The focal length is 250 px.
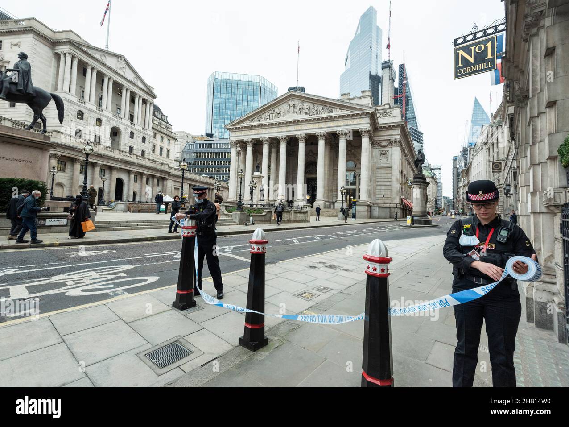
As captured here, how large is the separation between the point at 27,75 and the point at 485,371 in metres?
19.5

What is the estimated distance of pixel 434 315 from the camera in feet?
14.4

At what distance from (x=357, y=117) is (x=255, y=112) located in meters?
20.0

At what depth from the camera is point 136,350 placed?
10.0 feet

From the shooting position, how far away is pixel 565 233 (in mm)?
3471

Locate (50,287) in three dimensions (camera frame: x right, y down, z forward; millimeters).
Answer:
(-4820, 1511, 5140)

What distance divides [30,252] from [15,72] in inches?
374

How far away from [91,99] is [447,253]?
187ft

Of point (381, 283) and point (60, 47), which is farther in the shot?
point (60, 47)

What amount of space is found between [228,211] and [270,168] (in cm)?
2355

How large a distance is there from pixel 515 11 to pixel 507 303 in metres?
7.34

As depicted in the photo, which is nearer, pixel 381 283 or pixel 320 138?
pixel 381 283

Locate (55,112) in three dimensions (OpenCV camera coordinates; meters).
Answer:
(-35.74, -15.85, 38.98)

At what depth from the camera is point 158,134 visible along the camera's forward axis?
60.6m

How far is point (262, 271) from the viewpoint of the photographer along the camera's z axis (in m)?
3.30

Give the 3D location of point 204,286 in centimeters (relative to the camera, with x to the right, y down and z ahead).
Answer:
(-181, 164, 567)

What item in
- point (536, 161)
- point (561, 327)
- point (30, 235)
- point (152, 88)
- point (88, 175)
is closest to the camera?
point (561, 327)

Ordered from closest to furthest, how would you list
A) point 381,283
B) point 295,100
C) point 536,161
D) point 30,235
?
point 381,283 < point 536,161 < point 30,235 < point 295,100

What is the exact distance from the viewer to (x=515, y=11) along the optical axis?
5.81 metres

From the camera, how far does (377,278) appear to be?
226cm

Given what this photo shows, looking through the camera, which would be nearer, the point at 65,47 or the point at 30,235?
the point at 30,235

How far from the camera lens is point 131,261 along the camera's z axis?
25.5 feet

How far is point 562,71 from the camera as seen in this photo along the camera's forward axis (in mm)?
4316
